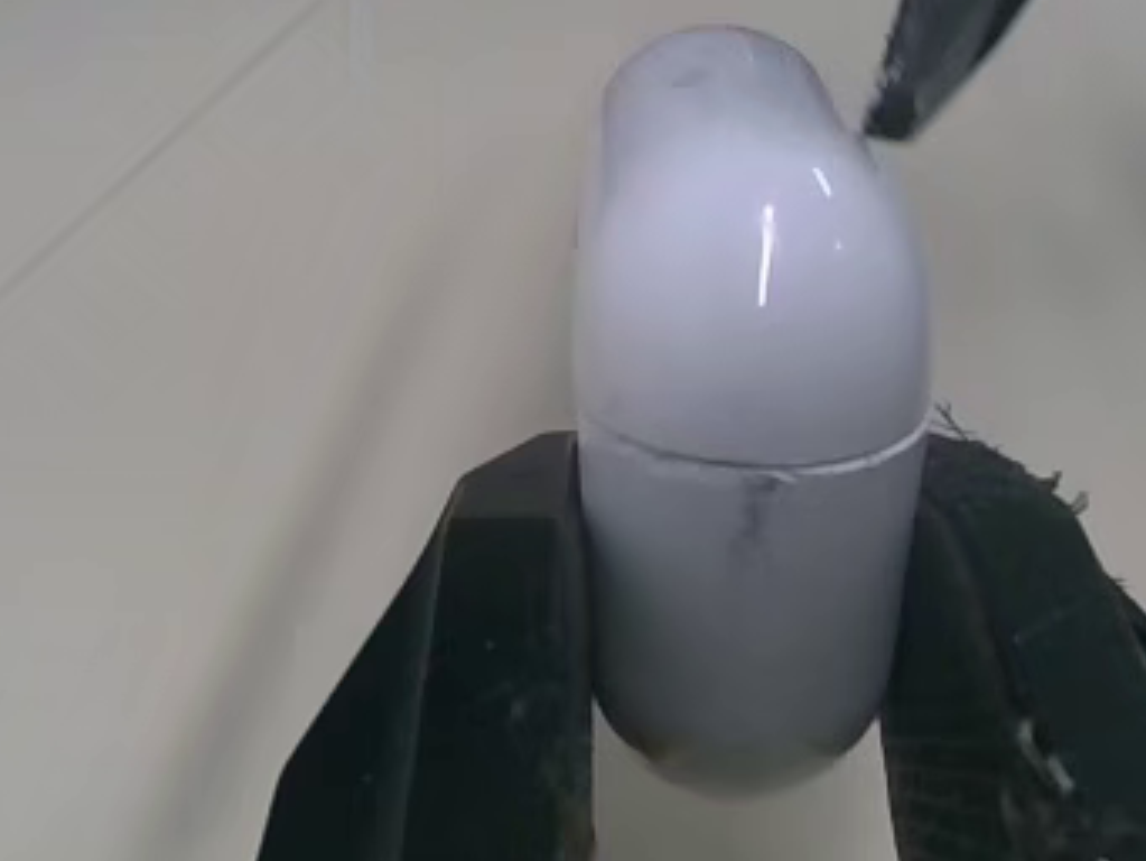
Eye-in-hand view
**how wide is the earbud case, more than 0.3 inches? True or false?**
True

